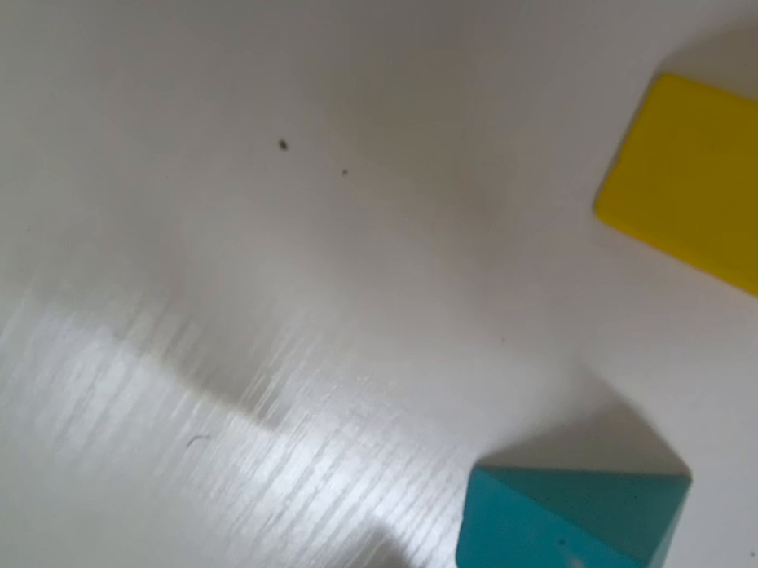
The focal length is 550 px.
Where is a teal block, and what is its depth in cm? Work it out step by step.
Position in the image: (558, 530)
Opposite edges: (456, 554), (661, 564)
Span in the image = √((661 - 456)² + (564 - 554)²) = 205 px
Physical span ≈ 4.5 cm
Distance = focal length · physical span / span in the image = 550 · 4.5 / 205 = 12.1 cm
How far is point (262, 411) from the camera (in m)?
0.119
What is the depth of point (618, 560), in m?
0.110
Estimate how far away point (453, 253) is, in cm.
11.2
